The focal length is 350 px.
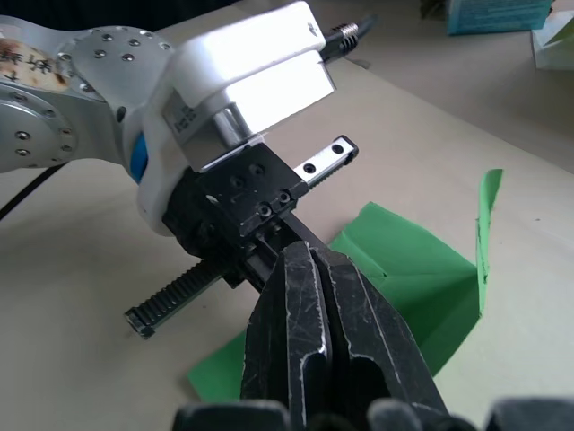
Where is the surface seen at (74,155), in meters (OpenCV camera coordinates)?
(-0.105, -0.028, 0.171)

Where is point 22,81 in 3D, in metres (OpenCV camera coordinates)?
(-0.109, -0.054, 0.143)

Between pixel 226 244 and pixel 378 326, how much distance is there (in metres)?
0.090

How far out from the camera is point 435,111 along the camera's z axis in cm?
29.0

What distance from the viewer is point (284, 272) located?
2.92 inches

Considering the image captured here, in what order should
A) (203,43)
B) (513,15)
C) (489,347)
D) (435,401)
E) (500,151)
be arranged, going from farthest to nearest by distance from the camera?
(513,15) → (500,151) → (489,347) → (203,43) → (435,401)

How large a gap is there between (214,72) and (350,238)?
14.7 cm

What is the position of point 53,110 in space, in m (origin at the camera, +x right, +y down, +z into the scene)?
(-0.102, -0.044, 0.151)

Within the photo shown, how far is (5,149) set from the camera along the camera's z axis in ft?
0.501

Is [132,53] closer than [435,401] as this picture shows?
No

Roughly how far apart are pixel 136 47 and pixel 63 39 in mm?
33

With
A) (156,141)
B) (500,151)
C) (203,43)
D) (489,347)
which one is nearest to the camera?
(203,43)

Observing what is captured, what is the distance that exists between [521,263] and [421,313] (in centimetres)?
6.2

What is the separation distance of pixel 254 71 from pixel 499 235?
174 mm

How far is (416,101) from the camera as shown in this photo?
30.4 cm

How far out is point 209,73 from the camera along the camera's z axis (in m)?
0.088

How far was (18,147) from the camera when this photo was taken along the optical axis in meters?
0.154

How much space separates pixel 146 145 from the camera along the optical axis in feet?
0.466

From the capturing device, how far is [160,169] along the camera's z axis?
0.137 m

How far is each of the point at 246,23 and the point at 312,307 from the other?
7.4 centimetres

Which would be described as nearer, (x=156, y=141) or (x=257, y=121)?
(x=257, y=121)

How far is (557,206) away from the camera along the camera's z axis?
20.6cm

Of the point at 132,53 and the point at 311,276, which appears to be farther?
the point at 132,53
